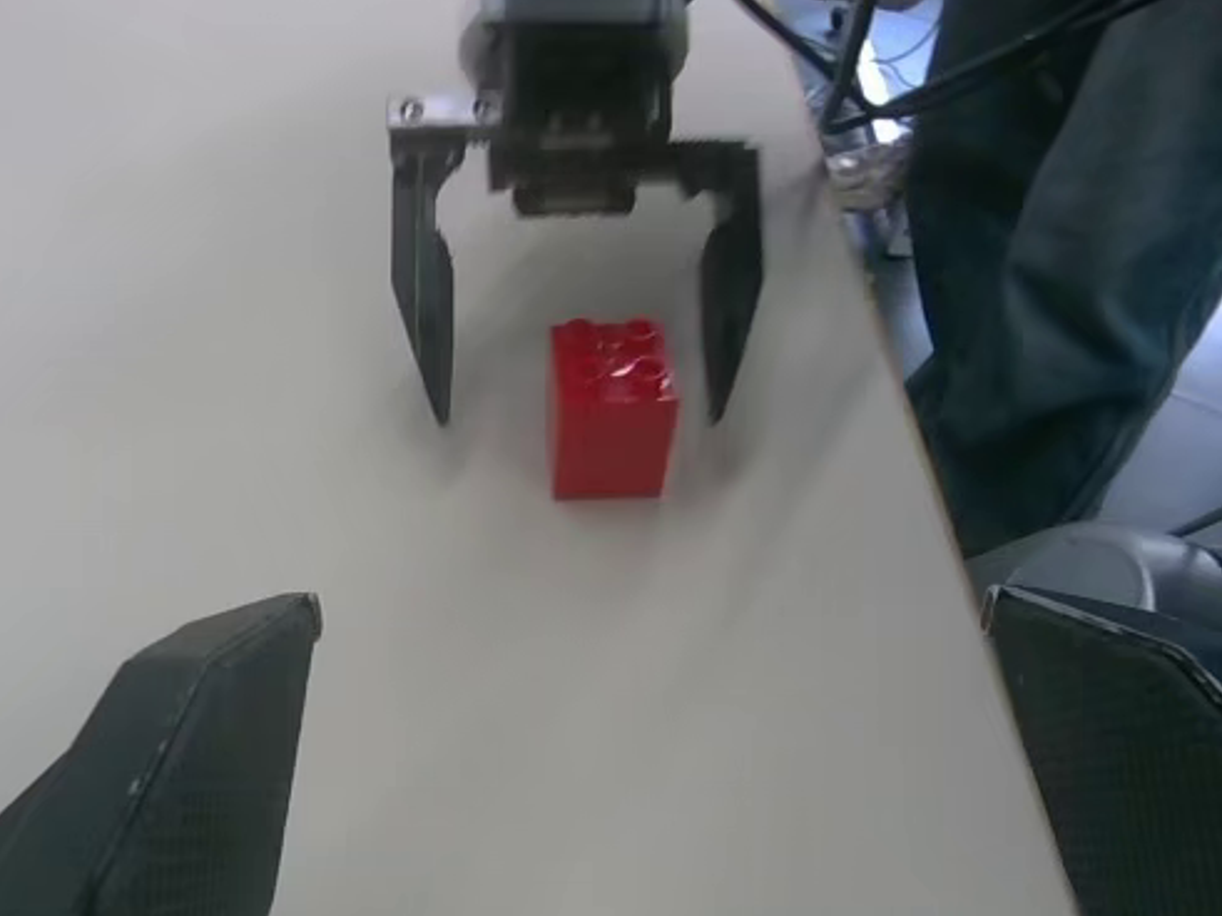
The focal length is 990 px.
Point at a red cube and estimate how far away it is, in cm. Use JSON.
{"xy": [613, 397], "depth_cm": 24.3}
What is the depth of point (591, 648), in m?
0.232
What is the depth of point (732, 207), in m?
0.254
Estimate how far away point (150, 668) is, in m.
0.076
